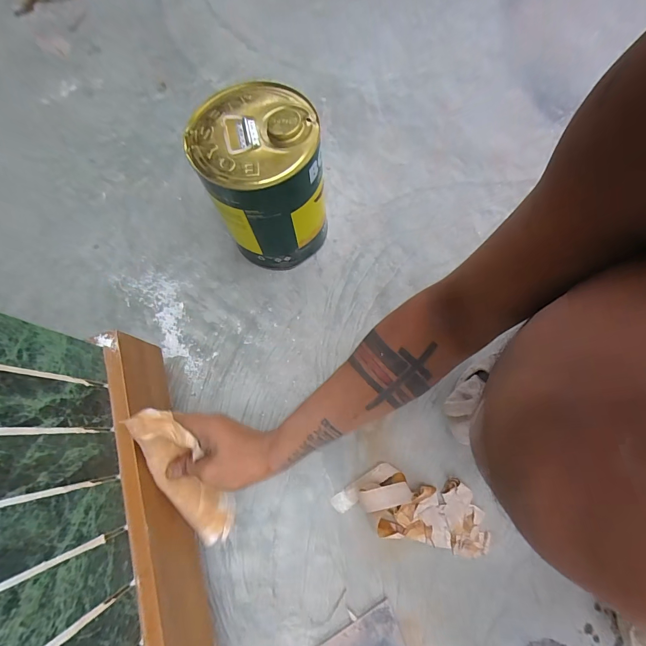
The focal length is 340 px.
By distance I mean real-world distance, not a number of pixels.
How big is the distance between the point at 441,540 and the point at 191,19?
1.068 meters

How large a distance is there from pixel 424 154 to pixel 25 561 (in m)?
0.734

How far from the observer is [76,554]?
268 millimetres

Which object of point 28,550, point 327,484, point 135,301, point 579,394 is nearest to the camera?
point 579,394

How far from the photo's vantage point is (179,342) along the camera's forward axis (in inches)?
21.87

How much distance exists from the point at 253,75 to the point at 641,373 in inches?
33.89

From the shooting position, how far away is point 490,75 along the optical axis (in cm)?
67.0

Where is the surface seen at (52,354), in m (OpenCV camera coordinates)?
(-0.245, 0.028, 0.311)

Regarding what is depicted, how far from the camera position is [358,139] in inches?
25.68

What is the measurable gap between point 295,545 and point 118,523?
0.240 meters

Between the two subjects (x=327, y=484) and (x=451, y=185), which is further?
(x=451, y=185)

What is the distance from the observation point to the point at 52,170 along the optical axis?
0.651m

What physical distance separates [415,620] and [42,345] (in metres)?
0.527

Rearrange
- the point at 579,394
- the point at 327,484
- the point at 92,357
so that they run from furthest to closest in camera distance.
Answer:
the point at 327,484 → the point at 92,357 → the point at 579,394

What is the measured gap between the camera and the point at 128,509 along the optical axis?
1.116 feet

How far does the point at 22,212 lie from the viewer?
2.034ft

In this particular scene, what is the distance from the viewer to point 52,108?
69.6 centimetres

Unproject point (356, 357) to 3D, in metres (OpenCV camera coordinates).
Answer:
(0.038, 0.040, 0.395)

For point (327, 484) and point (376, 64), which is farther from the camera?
point (376, 64)

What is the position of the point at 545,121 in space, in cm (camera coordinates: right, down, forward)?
(41.2, -37.3, 63.5)

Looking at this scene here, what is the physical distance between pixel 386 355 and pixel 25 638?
0.337m

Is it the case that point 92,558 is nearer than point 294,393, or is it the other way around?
point 92,558

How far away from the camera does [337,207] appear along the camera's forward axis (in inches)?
23.83
